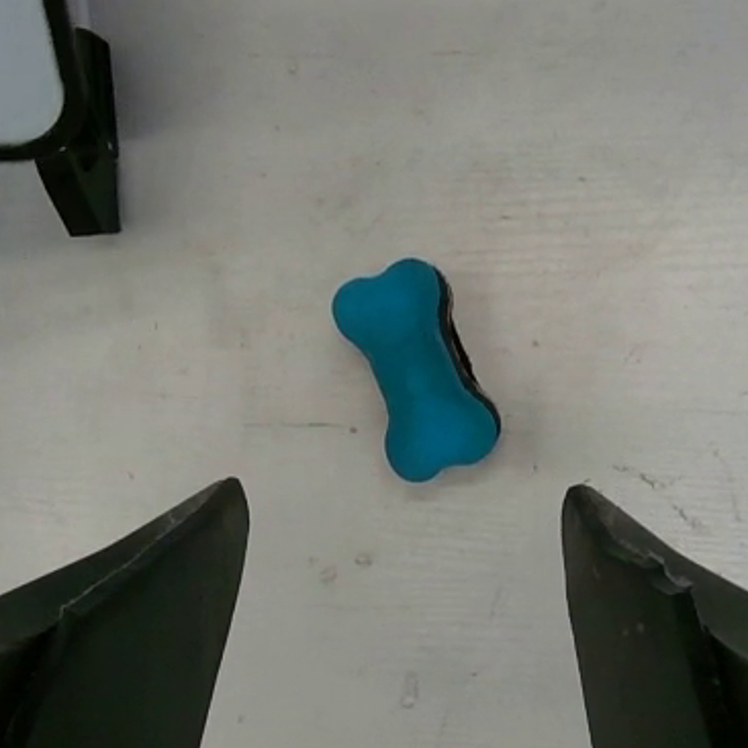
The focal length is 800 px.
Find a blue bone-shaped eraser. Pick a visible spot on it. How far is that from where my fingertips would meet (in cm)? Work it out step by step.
Where the fingertips would meet: at (401, 502), depth ≈ 14.9 cm
Blue bone-shaped eraser: at (397, 313), depth ≈ 26.8 cm
Forward = object depth - fingertip depth = 26.8 - 14.9 = 11.9 cm
Right of the fingertips ≈ -0.7 cm
Down from the fingertips ≈ -5.0 cm
Distance = √(forward² + right² + down²) = √(11.9² + (-0.7)² + (-5.0)²) = 12.9 cm
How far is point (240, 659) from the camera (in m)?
0.308
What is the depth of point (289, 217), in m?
0.293
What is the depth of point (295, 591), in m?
0.303
